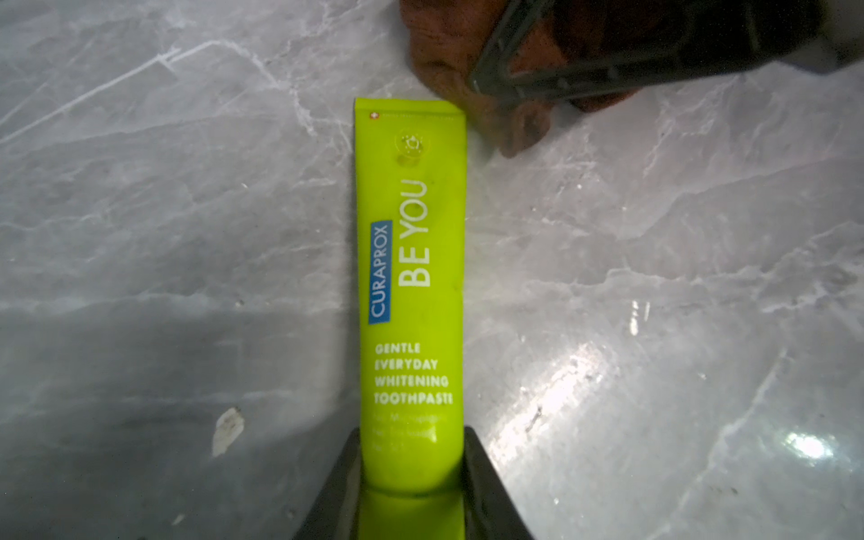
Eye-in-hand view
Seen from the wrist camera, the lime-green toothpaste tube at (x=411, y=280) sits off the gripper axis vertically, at 4.4 cm up.
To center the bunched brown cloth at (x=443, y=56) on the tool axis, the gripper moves 0.9 cm right and 10.4 cm up.
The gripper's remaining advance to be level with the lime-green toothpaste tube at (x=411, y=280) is 1.8 cm.
